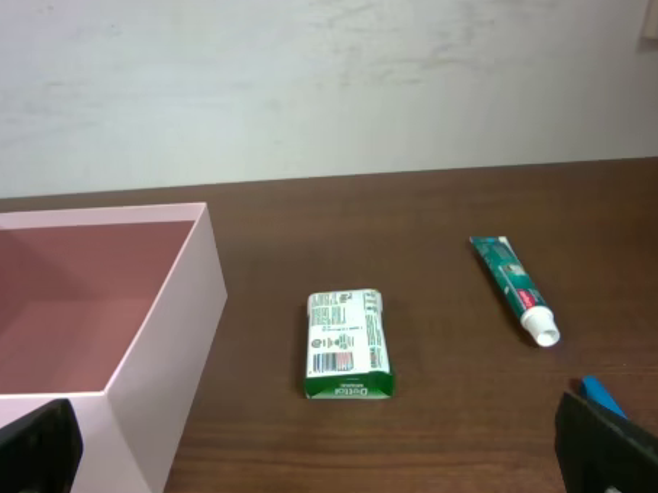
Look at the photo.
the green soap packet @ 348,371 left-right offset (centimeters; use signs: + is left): -2.6
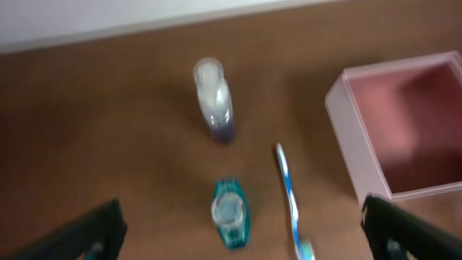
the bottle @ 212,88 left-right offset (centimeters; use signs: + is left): 4.0
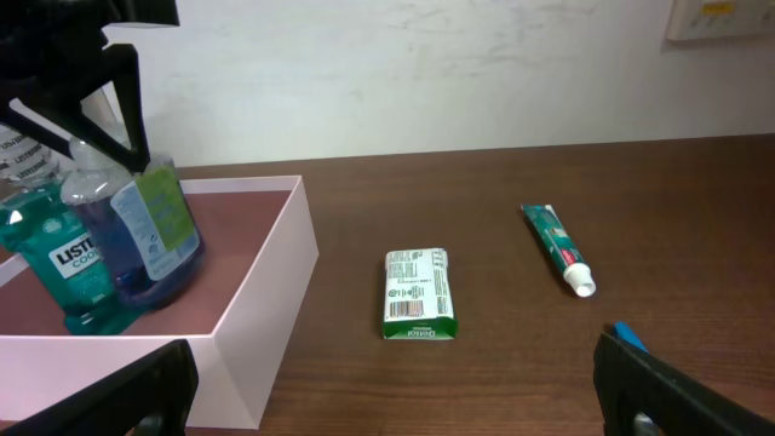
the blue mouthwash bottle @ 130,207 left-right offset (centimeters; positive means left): 19.2
